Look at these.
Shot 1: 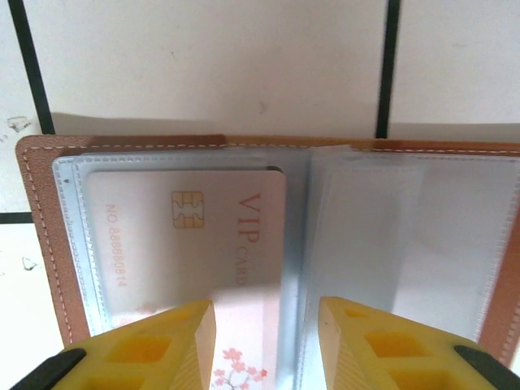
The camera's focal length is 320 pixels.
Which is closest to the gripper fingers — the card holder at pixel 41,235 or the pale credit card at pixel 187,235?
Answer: the pale credit card
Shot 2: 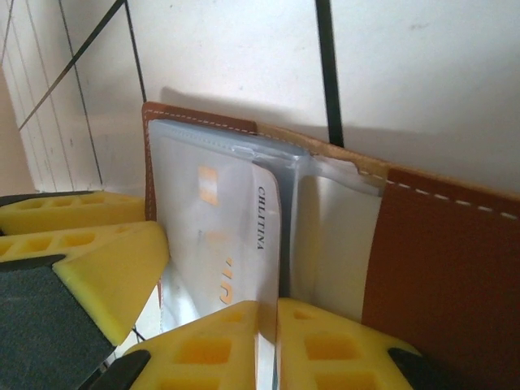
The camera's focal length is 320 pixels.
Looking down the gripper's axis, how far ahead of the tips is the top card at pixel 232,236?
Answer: approximately 1.0 centimeters
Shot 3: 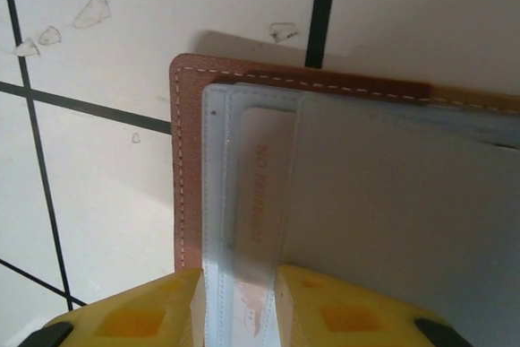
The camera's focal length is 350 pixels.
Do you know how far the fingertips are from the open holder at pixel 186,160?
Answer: approximately 3.6 centimeters
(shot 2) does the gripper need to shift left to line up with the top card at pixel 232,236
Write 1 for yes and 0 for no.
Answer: 1
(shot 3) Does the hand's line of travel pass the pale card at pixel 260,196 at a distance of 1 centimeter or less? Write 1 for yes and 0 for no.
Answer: 0
